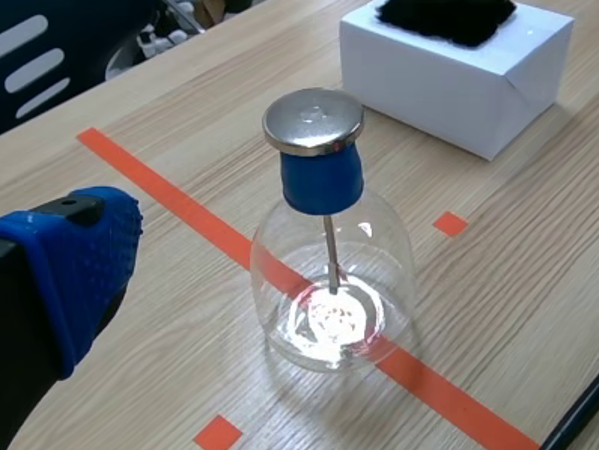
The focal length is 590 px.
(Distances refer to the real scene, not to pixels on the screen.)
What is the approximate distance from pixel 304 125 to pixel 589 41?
1.498 feet

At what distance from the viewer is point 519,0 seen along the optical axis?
0.66 meters

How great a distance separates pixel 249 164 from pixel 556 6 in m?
0.41

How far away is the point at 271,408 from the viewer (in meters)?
0.34

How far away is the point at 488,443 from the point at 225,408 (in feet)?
0.48

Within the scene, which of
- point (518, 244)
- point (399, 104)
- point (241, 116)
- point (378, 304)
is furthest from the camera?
point (241, 116)

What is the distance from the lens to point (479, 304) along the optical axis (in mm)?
374

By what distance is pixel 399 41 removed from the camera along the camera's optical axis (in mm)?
463

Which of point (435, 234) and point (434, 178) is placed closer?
point (435, 234)

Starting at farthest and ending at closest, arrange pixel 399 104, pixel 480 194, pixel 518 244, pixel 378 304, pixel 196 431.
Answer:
1. pixel 399 104
2. pixel 480 194
3. pixel 518 244
4. pixel 196 431
5. pixel 378 304

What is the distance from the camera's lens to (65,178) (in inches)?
20.02

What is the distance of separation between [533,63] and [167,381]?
346mm

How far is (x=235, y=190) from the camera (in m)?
0.48

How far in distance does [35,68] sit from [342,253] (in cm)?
78.3

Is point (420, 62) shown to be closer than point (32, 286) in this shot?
No

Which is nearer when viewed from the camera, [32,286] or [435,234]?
[32,286]

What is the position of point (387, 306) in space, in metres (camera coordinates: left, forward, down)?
(-0.046, 0.310, 0.043)

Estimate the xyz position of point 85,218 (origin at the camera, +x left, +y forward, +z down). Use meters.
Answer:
(0.036, 0.100, -0.001)

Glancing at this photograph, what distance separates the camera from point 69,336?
9.8 cm

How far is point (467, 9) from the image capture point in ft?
1.54

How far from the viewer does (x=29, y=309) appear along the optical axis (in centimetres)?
9.0

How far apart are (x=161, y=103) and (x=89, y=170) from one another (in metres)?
0.11

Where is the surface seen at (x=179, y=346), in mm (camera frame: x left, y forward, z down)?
(75, 374, 77)
